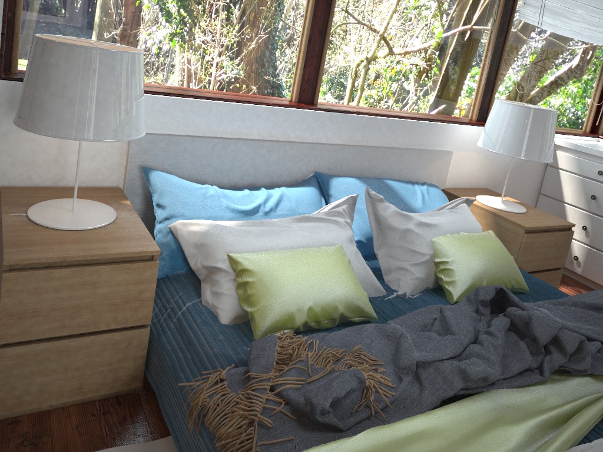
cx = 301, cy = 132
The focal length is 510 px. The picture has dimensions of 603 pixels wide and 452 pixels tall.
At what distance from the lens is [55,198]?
1.87 meters

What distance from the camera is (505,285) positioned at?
219 cm

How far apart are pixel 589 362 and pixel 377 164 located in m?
1.40

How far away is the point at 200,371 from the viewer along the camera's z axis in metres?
1.48

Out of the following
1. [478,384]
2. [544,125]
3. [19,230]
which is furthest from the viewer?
[544,125]

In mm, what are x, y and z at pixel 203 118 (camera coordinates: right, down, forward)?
(-429, -62, 2250)

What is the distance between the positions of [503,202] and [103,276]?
2.25 m

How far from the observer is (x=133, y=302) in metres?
1.60

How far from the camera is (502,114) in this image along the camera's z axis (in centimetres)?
278

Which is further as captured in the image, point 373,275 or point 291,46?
point 291,46

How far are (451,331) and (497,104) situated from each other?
161cm

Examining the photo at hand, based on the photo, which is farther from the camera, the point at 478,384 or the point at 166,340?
the point at 166,340

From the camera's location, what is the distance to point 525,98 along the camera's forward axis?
3.56 meters

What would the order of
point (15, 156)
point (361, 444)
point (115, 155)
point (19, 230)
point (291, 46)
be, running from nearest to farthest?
point (361, 444) < point (19, 230) < point (15, 156) < point (115, 155) < point (291, 46)

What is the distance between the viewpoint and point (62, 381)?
60.7 inches

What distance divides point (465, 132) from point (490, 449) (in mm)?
2141

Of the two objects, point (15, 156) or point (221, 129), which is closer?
point (15, 156)

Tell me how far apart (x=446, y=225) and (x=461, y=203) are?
15.3 inches

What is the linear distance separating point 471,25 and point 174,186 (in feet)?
6.84

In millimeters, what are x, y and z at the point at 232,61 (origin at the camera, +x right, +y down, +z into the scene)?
(-324, -334, 2402)

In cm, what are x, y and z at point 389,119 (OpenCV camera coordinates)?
(48, -7, 279)

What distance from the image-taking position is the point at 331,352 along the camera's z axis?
4.78ft

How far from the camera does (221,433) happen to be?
1238mm
